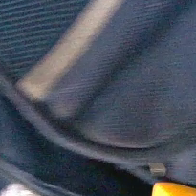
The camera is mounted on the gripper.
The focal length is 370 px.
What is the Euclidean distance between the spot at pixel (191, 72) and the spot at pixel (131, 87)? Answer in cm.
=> around 2.4 centimetres
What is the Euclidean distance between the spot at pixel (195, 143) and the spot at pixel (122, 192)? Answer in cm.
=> around 4.7 centimetres
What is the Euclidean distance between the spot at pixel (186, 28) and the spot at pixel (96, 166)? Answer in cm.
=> around 8.3 centimetres
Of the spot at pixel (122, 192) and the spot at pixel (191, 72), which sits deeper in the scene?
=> the spot at pixel (122, 192)
